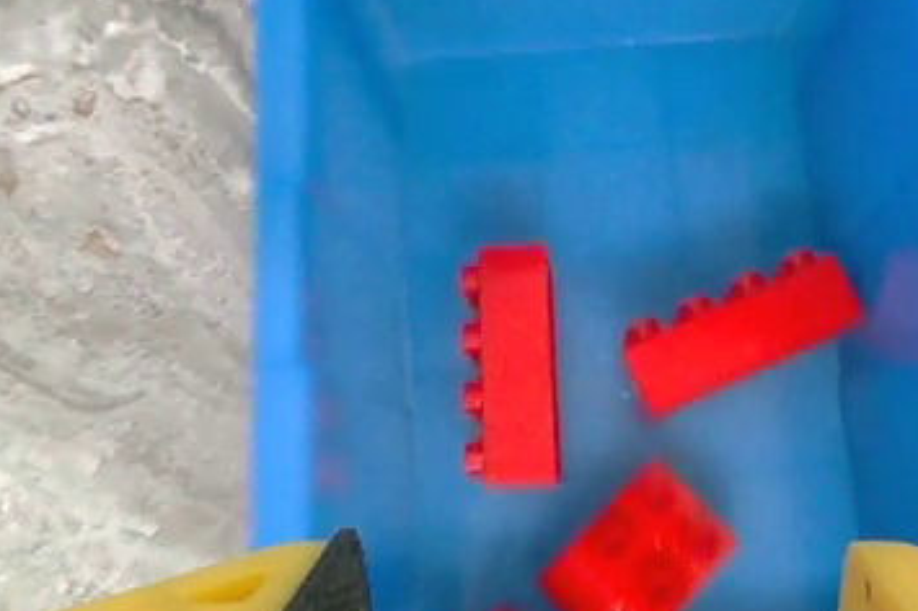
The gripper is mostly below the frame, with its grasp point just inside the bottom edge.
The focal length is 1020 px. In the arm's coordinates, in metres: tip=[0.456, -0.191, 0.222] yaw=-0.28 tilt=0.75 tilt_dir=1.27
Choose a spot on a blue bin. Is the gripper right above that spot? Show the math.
Blue bin: pixel (280, 242)
Where the gripper would land: (586, 558)
Gap right in the picture: about -0.060 m
Gap up in the picture: about 0.061 m
Picture right, in the arm's axes = (cos(yaw), sin(yaw)) = (cos(-0.28), sin(-0.28)) = (0.961, -0.276)
Picture up, in the arm's axes = (-sin(yaw), cos(yaw)) = (0.276, 0.961)
Move = gap right * picture right + gap up * picture up = -0.060 * (0.961, -0.276) + 0.061 * (0.276, 0.961) = (-0.041, 0.075) m
Goal = tip + move = (0.456, -0.191) + (-0.041, 0.075) = (0.415, -0.116) m
Distance to move = sqrt((-0.041)^2 + 0.075^2) = 0.085 m
Lined up (within 0.02 m)? 0.085 >= 0.02, so no
